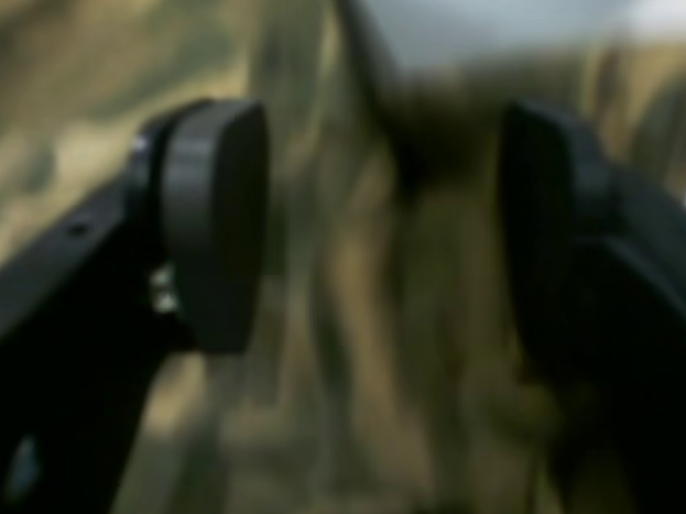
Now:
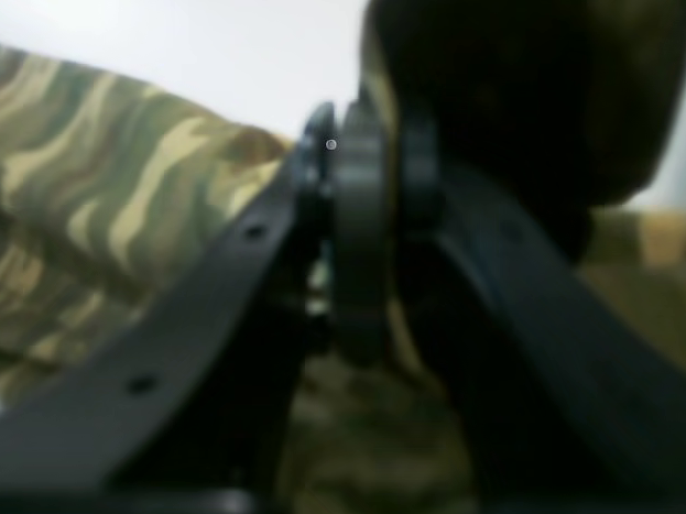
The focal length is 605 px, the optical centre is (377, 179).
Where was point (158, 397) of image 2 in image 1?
on the gripper
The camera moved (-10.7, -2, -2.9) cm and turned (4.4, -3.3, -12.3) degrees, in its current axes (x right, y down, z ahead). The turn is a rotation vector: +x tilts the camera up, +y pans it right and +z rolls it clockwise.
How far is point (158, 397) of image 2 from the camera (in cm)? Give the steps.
In image 1: it moves with the camera, so can't triangulate
Estimated depth ≈ 5.7 cm
